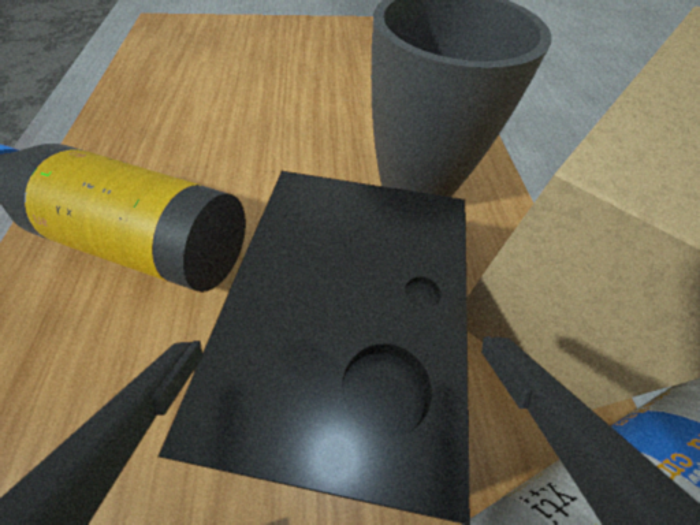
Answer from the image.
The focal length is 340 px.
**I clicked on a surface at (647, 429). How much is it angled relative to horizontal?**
66 degrees

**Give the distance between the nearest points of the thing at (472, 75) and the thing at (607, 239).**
3.2 cm

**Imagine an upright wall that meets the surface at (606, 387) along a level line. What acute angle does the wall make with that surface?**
0 degrees

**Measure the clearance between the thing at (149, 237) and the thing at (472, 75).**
7.9 cm

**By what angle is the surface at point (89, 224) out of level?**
51 degrees

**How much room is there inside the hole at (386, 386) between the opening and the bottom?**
1.0 cm

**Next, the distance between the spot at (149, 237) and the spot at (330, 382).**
9.8 cm

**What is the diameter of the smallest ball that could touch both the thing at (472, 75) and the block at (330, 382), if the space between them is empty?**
2.5 cm

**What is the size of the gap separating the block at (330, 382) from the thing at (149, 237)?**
2.2 cm

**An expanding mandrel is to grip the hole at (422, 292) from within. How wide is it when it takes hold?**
1.3 cm

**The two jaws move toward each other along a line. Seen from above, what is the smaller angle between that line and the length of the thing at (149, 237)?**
20 degrees

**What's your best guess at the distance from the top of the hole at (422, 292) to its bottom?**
0.4 cm

